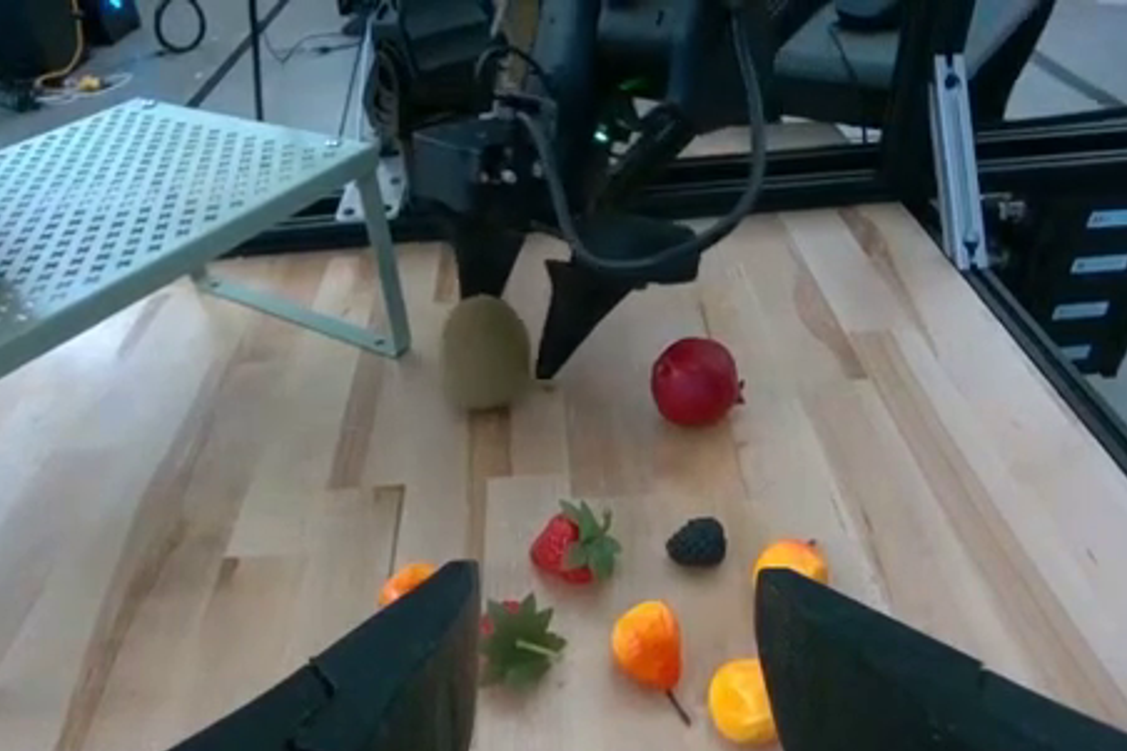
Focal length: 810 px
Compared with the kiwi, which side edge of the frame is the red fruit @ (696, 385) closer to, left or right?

Right.

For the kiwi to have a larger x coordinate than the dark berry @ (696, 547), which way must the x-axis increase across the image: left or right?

Left.

